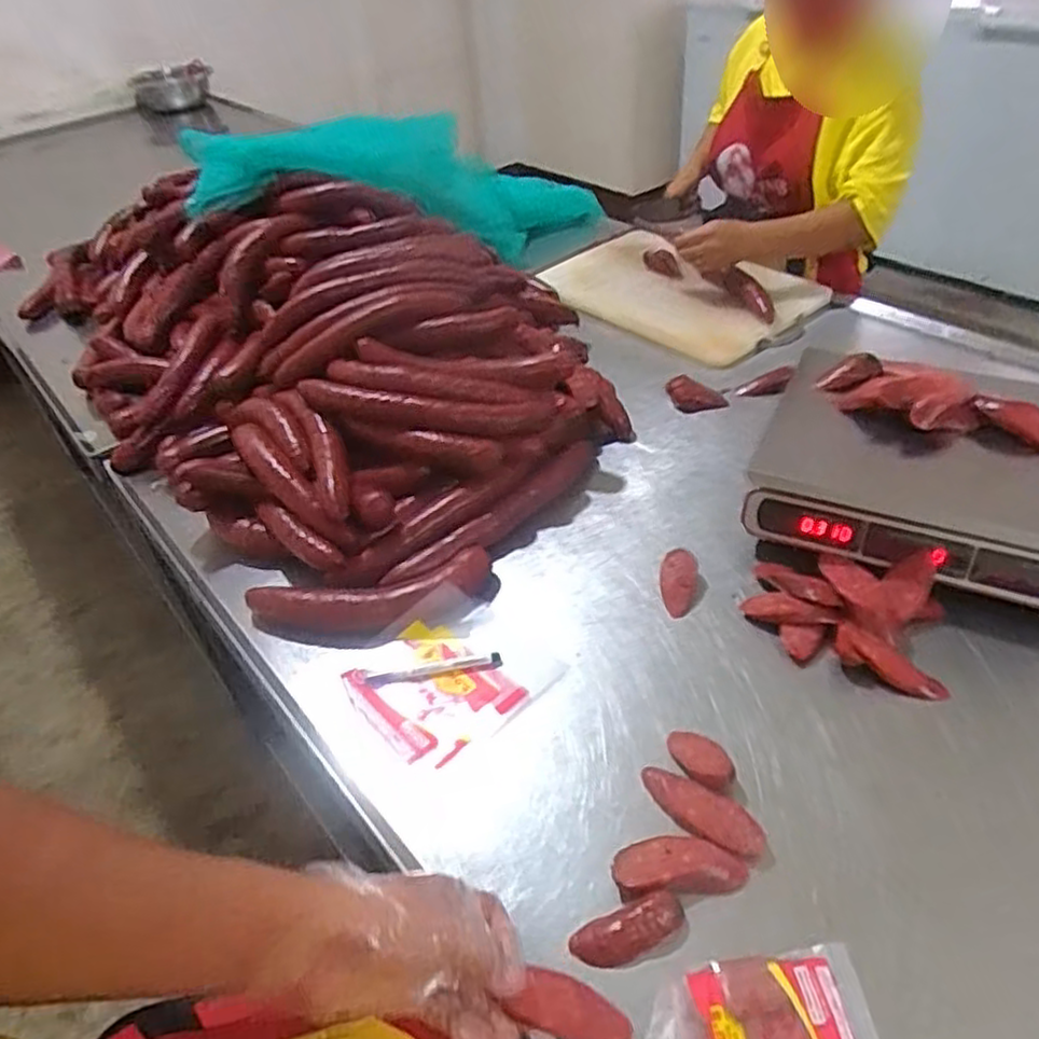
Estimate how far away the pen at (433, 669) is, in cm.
75.7
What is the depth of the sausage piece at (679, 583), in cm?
81.4
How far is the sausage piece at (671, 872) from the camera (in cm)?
59.1
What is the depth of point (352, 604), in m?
0.793
